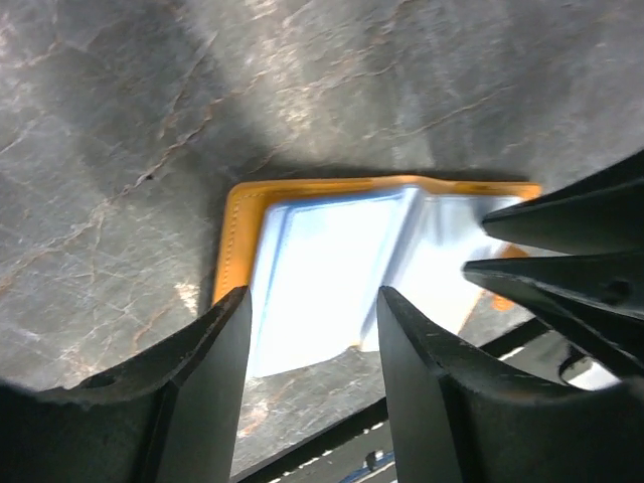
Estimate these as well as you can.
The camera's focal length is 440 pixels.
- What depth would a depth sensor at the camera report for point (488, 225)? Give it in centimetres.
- 20.1cm
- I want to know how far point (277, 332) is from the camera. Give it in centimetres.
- 19.5cm
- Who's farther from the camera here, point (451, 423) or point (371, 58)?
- Point (371, 58)
